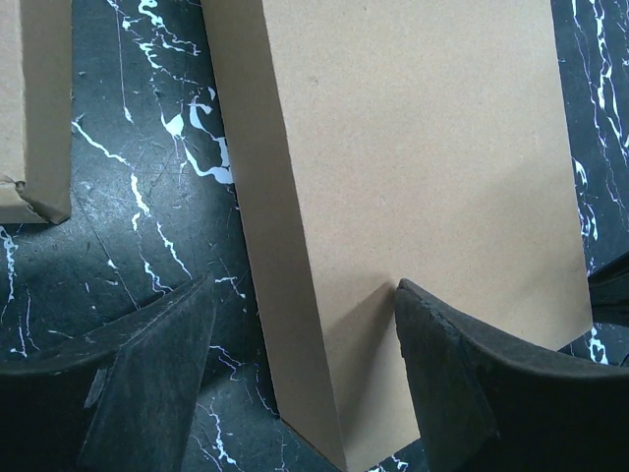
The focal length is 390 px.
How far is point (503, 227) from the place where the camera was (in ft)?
0.601

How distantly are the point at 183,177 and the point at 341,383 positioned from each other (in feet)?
0.361

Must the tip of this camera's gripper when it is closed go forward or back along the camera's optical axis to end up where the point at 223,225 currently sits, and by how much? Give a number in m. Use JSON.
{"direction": "forward", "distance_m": 0.032}

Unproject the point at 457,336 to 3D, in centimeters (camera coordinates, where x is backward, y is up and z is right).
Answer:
(-8.9, -2.3, 3.5)

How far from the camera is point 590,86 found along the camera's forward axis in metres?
0.364

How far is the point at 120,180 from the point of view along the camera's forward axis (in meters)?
0.160

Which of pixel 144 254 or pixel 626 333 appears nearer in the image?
pixel 144 254

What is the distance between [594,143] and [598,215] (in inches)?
2.74

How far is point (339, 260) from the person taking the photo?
0.136 metres

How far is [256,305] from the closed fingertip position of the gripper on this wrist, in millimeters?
47

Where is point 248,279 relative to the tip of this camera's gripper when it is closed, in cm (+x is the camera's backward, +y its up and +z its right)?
(-3.7, -0.1, -2.7)

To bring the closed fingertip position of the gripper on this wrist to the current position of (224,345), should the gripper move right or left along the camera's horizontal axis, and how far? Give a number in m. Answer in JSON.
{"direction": "left", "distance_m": 0.037}

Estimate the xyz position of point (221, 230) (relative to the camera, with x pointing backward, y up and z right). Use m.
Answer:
(-0.181, 0.004, -0.040)

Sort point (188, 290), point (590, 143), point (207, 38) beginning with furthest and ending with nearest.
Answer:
point (590, 143) > point (207, 38) > point (188, 290)

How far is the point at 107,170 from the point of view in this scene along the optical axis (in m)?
0.158

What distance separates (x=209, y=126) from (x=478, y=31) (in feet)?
0.430

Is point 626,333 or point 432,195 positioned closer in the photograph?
point 432,195

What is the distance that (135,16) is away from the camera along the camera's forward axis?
16.5 cm

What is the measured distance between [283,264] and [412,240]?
0.052 metres

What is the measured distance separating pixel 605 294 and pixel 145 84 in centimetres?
28.3

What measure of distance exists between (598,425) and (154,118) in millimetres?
175

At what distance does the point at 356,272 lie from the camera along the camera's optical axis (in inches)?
5.51

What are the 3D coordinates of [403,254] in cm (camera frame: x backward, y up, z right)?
(-15.1, -0.6, 3.8)

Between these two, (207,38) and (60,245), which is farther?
(207,38)

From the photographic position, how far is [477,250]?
173mm

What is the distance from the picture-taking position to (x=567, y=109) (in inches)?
13.43

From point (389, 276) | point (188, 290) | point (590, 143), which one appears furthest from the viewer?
point (590, 143)
